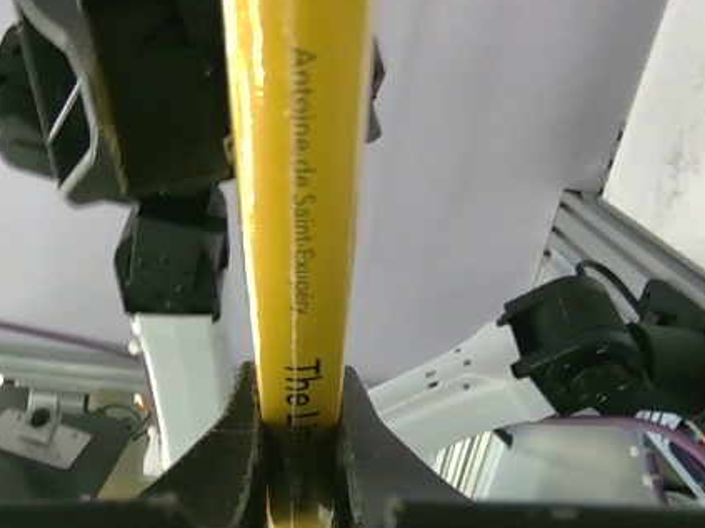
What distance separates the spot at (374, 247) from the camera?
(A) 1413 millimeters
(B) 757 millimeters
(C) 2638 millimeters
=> (B) 757 millimeters
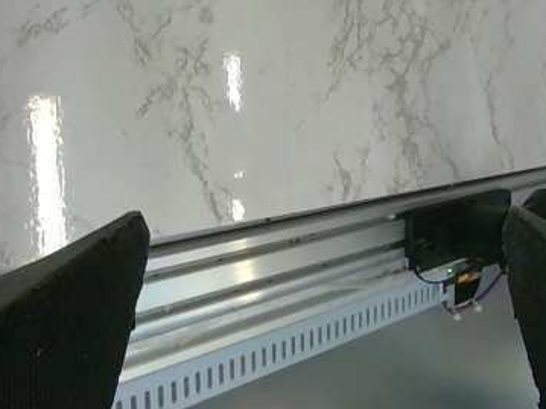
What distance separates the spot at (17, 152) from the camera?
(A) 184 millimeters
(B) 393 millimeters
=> (B) 393 millimeters
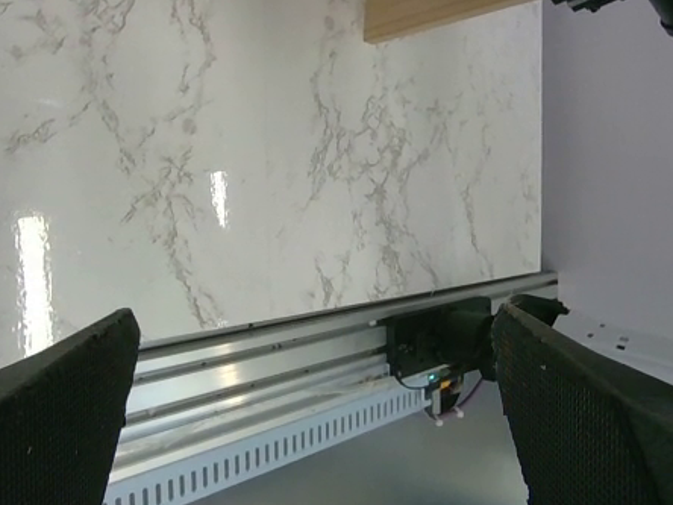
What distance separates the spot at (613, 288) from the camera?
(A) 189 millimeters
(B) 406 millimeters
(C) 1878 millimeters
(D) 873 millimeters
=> (D) 873 millimeters
